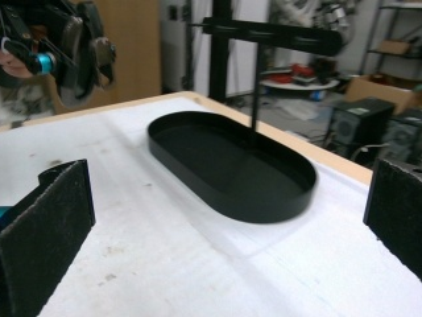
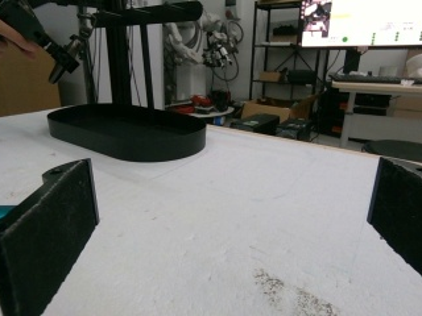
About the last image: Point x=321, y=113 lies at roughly 2.78 m from the camera.
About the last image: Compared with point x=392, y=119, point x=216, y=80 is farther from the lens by 1.89 m.
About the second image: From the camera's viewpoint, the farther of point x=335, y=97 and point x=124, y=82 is point x=335, y=97.
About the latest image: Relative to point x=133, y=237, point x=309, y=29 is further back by 1.36 m.
